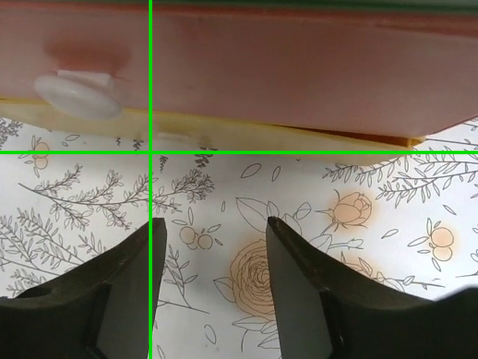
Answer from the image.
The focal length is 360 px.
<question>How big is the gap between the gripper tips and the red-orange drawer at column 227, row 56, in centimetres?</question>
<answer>8.6</answer>
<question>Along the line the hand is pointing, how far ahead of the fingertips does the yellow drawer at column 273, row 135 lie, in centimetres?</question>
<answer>1.9</answer>
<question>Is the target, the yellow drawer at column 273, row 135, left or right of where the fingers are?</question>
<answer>right</answer>
